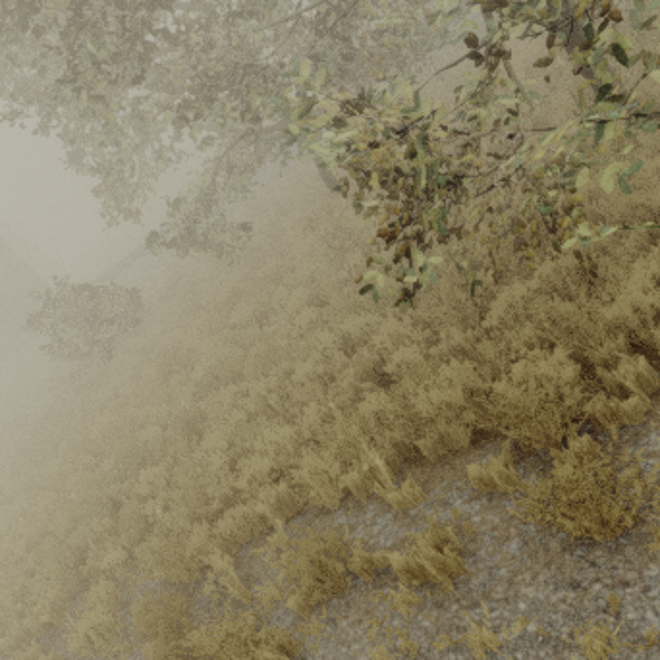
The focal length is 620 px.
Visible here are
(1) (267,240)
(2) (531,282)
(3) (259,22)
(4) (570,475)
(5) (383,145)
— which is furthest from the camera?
(1) (267,240)

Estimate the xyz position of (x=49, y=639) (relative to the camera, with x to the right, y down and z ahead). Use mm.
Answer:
(-3745, 4125, 7654)

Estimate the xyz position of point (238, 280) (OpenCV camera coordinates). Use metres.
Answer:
(-2.29, -1.17, 14.74)

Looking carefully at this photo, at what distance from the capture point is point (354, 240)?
1206cm

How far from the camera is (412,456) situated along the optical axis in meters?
6.61

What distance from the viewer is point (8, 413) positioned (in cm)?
2059

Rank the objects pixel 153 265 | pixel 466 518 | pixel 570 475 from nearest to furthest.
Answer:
pixel 570 475 → pixel 466 518 → pixel 153 265

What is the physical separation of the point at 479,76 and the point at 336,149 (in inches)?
84.3

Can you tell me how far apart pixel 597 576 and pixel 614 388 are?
1.71 meters

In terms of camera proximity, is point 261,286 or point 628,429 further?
point 261,286

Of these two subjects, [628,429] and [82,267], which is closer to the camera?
[628,429]

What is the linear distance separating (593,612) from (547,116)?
8.82m

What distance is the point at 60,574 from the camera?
8268 mm

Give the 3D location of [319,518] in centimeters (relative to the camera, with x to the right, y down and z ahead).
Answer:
(-15, 198, 649)

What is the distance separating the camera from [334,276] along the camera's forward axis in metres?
11.0

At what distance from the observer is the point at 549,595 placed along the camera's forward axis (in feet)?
14.5

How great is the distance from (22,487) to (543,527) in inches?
450

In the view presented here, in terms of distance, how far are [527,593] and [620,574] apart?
61 cm

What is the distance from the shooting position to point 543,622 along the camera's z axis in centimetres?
429

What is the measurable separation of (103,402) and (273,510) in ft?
27.7

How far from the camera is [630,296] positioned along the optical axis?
5.79 metres

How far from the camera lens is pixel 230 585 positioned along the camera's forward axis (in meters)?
6.13

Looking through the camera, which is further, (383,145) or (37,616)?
(37,616)
